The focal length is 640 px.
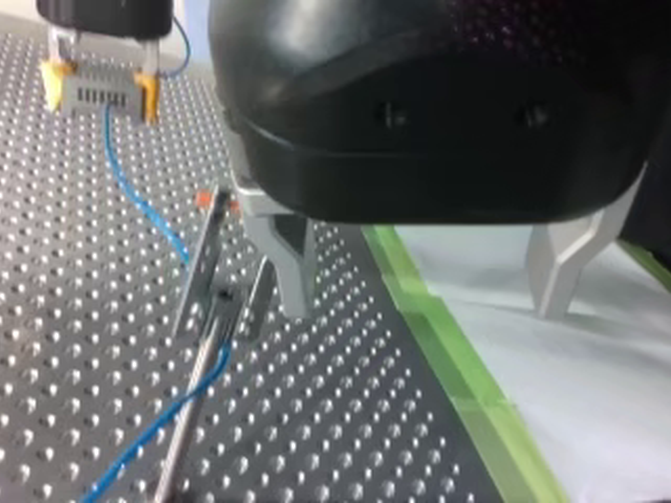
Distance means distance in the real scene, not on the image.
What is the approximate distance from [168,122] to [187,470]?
0.420 meters

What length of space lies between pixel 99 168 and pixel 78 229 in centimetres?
9.1

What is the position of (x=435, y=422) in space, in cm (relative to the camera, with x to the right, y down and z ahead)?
(6.4, 11.0, 40.5)

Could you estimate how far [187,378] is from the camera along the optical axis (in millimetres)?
371

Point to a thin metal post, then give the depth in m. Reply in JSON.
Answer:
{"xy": [179, 443], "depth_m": 0.274}

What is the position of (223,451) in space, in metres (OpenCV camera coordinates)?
(-0.058, 0.105, 0.335)

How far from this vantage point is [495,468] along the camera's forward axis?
38.7cm

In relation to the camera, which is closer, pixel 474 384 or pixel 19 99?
pixel 474 384

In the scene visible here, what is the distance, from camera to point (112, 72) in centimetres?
39.9

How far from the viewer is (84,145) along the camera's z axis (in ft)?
1.817

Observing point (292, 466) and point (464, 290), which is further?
point (464, 290)

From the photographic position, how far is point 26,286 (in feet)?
1.278

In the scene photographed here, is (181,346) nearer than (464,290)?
Yes

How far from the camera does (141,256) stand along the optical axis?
45.5 cm

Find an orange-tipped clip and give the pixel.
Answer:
(206,200)

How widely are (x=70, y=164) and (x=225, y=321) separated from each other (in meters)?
0.340

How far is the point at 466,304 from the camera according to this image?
547 millimetres

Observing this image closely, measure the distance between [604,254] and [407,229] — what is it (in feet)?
0.997

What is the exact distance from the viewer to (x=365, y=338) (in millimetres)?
455

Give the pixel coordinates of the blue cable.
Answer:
(139, 198)
